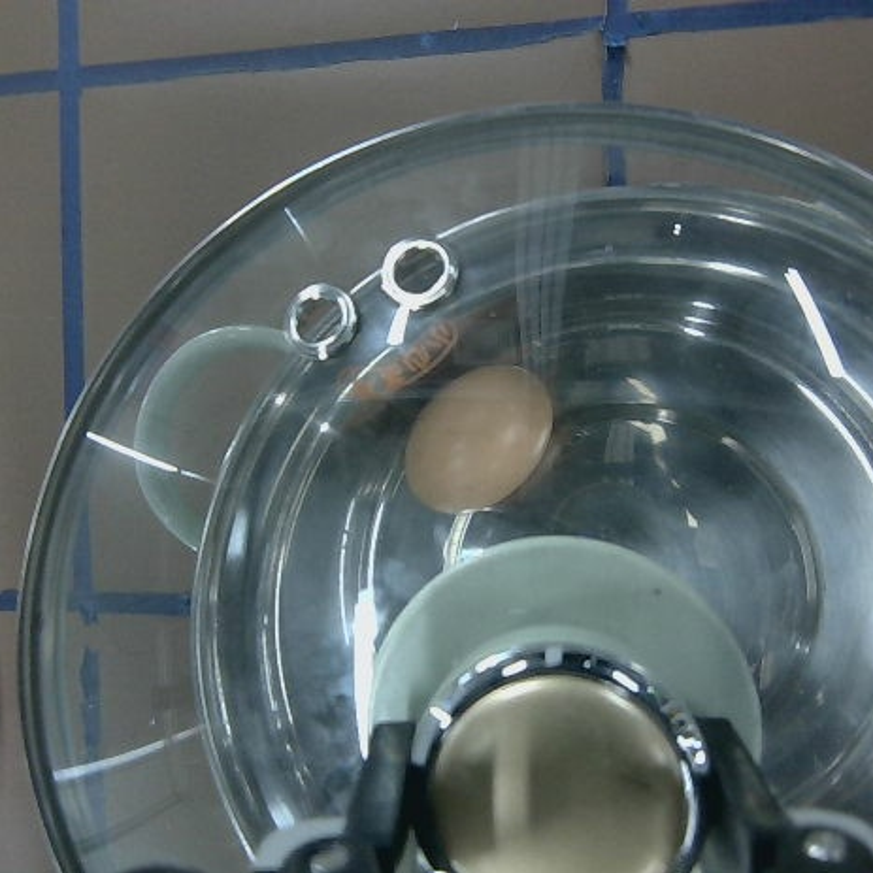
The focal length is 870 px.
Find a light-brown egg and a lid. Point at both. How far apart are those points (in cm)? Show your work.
Light-brown egg: at (477, 438), depth ≈ 26.6 cm
Lid: at (658, 347), depth ≈ 23.8 cm
Offset in the image plane ≈ 5.6 cm
Depth offset = 26.6 - 23.8 = 2.8 cm
Straight-line distance = sqrt(offset in the image plane^2 + depth offset^2) = sqrt(5.6^2 + 2.8^2) = 6.3 cm
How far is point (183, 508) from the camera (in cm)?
21.6
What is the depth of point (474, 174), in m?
0.20
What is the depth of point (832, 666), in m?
0.25
